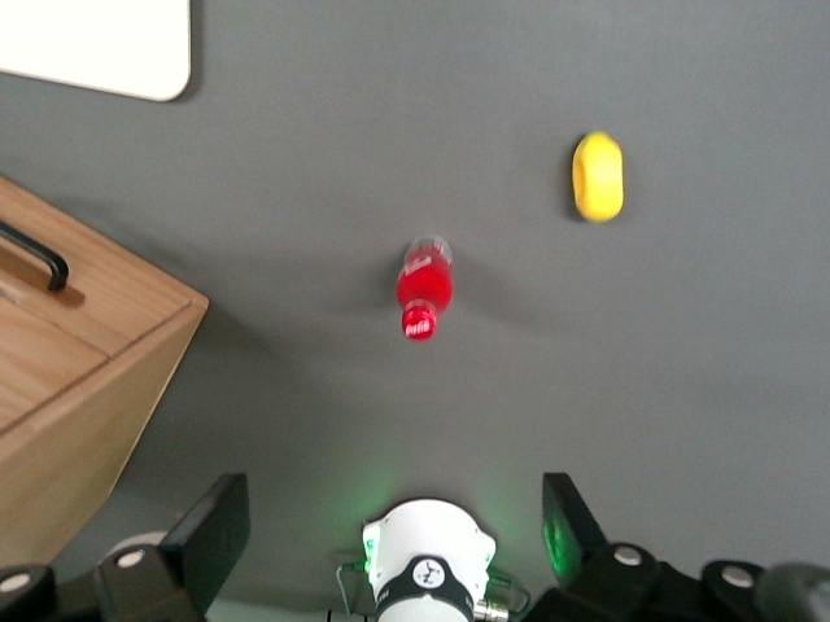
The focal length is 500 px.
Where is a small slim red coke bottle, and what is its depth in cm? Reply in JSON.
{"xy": [424, 279], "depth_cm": 43.6}
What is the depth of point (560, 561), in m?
0.12
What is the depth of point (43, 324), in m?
0.41
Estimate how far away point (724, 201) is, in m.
0.52
